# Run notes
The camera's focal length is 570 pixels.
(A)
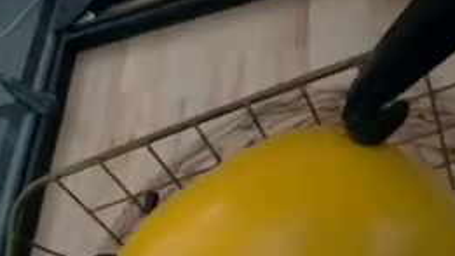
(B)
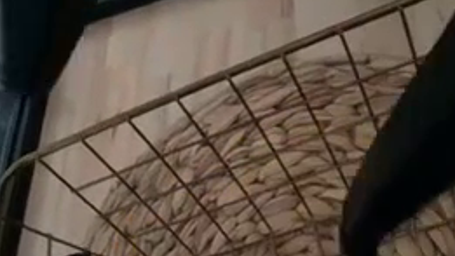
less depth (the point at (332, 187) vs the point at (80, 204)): The point at (332, 187).
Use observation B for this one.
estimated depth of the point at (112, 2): 55.9 cm.
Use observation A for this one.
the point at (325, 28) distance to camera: 47.5 cm.
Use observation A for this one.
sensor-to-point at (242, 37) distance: 51.1 cm.
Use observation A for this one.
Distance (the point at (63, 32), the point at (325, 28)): 27.9 cm.
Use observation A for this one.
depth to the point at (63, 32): 60.0 cm.
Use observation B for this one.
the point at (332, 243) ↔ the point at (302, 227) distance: 2.2 cm.
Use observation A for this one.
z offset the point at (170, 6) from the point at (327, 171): 46.4 cm.
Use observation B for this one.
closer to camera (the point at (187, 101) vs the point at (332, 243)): The point at (332, 243).
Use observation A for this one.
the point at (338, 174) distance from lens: 9.0 cm.
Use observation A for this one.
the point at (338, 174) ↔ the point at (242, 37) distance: 42.9 cm.
